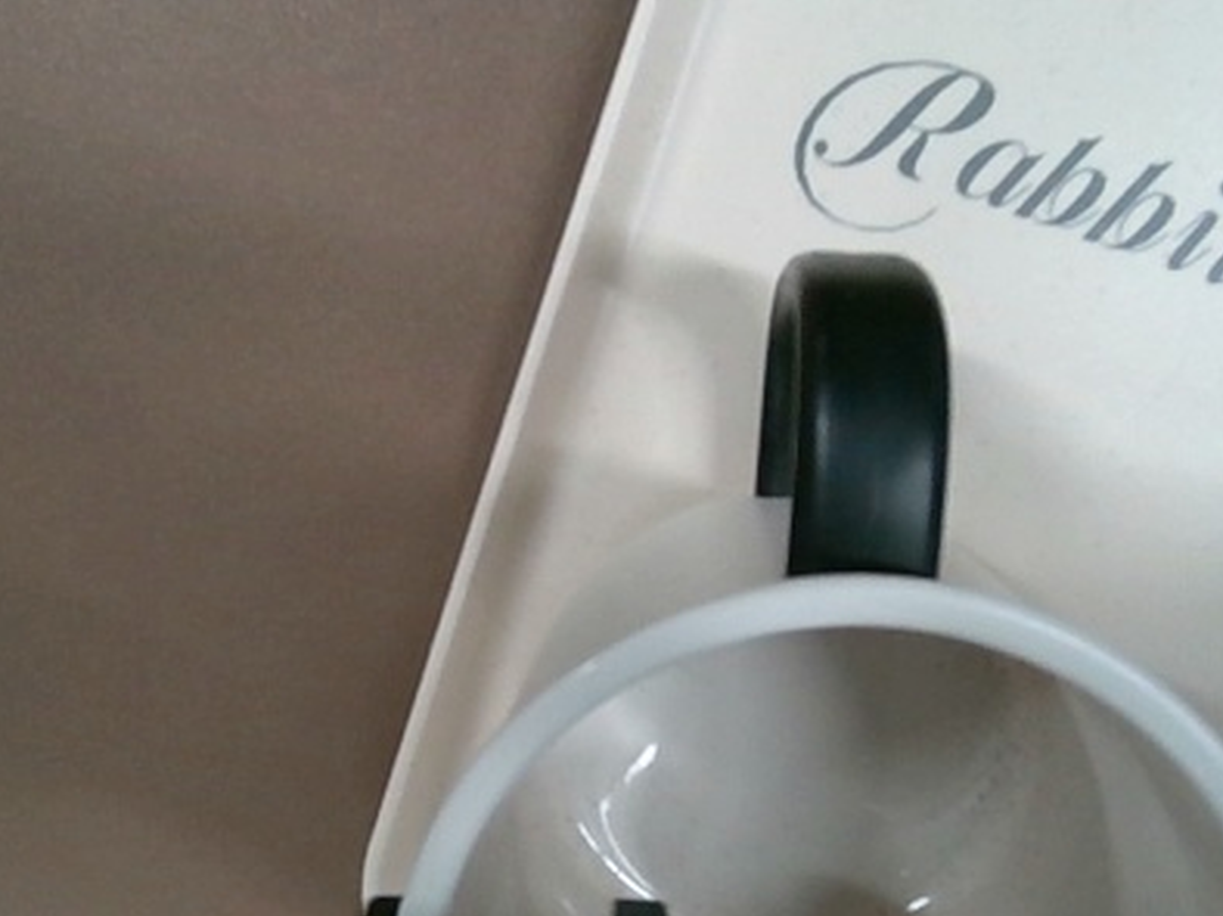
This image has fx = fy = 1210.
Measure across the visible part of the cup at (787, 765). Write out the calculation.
Actual span: about 7.3 cm
Edge pixels: (458, 783), (1218, 743)
Apparent span = sqrt((1218 - 458)^2 + (783 - 743)^2) = 761 px
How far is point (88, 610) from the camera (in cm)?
21.6
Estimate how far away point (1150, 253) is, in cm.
18.7
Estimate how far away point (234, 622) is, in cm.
21.4
